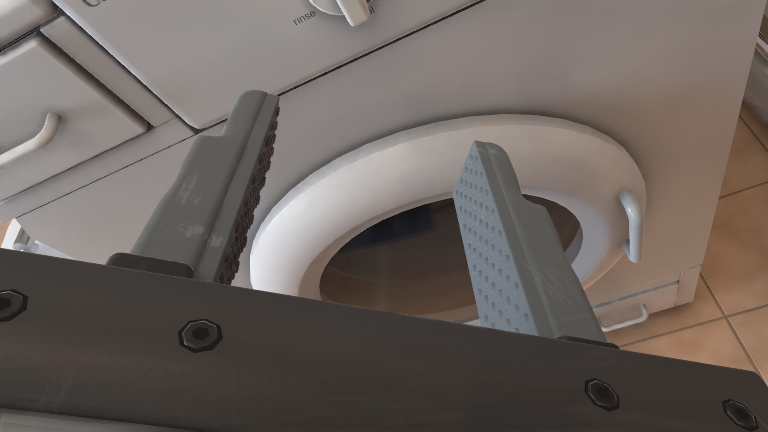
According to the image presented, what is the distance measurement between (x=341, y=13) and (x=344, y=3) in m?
0.02

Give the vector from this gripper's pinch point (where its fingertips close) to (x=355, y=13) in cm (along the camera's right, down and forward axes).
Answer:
(-1.2, -9.2, 13.5)

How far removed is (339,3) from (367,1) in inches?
0.89

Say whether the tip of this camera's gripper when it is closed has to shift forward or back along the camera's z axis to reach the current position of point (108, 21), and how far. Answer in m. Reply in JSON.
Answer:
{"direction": "forward", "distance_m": 0.141}

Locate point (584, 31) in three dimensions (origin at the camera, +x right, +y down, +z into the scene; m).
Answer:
(0.138, -0.127, 0.355)

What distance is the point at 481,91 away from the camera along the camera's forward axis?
0.38m

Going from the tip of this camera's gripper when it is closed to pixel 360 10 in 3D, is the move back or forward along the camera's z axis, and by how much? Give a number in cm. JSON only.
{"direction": "forward", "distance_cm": 13.4}

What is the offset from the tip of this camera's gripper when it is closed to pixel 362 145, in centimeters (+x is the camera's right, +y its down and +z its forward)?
(-1.4, -3.6, 26.0)

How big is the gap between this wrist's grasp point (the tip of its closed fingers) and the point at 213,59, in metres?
0.21

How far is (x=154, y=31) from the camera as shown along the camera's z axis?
302mm

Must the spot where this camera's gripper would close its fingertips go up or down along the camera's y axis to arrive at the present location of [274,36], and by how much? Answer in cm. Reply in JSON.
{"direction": "up", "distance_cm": 9.0}

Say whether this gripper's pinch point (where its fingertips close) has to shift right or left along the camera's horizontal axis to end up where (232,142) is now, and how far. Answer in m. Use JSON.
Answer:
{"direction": "left", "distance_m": 0.030}

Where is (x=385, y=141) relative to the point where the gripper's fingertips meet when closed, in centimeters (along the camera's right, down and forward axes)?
(0.5, -3.8, 25.0)

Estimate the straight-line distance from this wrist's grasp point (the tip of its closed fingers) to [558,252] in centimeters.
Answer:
6.3

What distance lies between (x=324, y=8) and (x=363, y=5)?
0.084 feet

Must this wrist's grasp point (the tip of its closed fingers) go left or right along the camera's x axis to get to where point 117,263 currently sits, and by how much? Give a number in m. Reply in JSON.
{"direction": "left", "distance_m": 0.035}

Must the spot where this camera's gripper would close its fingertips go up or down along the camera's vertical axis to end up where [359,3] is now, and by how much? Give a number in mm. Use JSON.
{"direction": "up", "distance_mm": 96}

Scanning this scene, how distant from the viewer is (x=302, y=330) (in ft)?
0.20

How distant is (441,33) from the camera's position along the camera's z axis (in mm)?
339

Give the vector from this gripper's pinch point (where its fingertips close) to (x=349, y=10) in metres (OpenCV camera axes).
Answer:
(-0.016, -0.093, 0.133)
